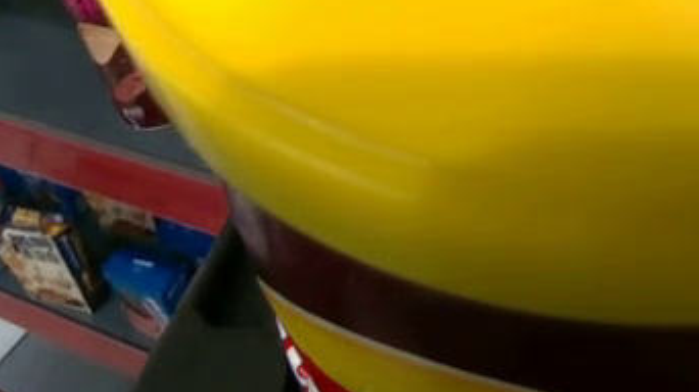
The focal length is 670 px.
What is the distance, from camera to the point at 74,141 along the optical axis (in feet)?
1.861

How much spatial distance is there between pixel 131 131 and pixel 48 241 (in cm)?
38.2

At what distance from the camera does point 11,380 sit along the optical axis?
4.328 feet

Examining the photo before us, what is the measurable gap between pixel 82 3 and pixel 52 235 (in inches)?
18.06

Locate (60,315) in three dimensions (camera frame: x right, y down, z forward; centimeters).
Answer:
(-39.1, 16.0, 95.9)

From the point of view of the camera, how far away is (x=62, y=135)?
573mm

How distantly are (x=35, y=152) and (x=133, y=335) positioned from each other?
1.280 feet

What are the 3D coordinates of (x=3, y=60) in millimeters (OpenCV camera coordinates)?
(-334, -133, 668)

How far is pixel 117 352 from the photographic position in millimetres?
925

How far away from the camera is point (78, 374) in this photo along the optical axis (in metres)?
1.305

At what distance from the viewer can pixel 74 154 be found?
0.571 m

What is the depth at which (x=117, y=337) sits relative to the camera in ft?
3.016

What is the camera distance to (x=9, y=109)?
1.989ft

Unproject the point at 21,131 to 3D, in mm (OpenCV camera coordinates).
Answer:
(-280, -56, 595)

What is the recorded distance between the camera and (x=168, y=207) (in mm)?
543
